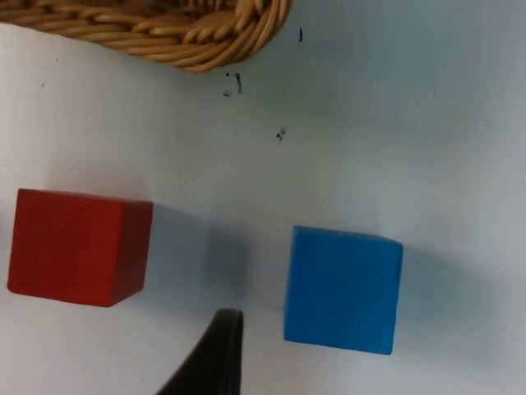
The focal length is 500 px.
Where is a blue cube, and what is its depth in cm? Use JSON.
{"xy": [343, 275], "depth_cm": 22.5}
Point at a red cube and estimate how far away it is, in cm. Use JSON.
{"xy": [79, 250], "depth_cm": 23.1}
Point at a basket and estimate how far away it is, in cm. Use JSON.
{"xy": [198, 36], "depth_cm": 22.0}
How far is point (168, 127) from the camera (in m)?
0.280
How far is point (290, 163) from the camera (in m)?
0.276
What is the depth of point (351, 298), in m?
0.225
